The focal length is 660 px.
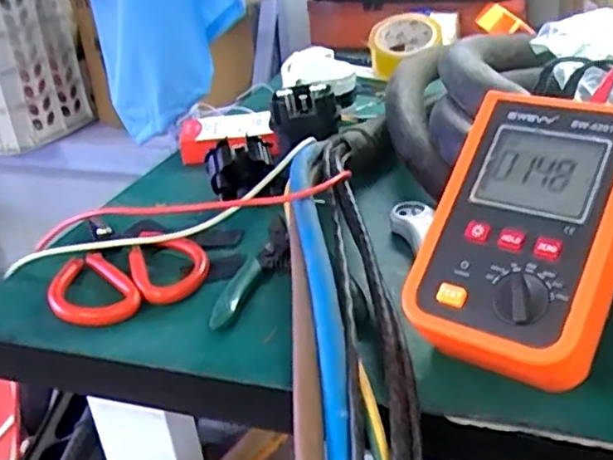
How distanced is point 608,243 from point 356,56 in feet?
2.69

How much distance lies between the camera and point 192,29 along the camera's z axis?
0.89 metres

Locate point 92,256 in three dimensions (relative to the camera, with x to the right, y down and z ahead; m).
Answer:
(-0.173, 0.022, 0.539)

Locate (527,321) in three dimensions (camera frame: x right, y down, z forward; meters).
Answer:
(0.112, 0.047, 0.332)

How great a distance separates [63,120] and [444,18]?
689mm

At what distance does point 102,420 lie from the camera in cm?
59.0

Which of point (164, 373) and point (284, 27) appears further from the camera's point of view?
point (284, 27)

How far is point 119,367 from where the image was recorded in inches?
17.04

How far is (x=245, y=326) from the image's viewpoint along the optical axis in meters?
0.45

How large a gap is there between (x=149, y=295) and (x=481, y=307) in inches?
9.56

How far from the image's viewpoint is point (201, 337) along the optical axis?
44.3 cm

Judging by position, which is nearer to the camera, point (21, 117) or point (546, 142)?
point (546, 142)

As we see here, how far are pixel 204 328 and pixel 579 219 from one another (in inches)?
9.82

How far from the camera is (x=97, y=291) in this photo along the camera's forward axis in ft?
1.73

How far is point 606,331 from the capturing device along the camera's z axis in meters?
0.37

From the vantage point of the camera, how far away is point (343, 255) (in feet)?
1.52

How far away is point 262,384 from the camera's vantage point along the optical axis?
1.298 feet

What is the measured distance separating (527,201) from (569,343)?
0.09 m

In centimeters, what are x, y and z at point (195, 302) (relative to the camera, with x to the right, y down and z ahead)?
(-8.1, 5.3, 48.1)

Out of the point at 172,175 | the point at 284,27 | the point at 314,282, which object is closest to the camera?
the point at 314,282

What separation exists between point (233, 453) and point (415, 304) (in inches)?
39.80

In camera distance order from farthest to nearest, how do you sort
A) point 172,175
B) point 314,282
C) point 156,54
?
1. point 156,54
2. point 172,175
3. point 314,282
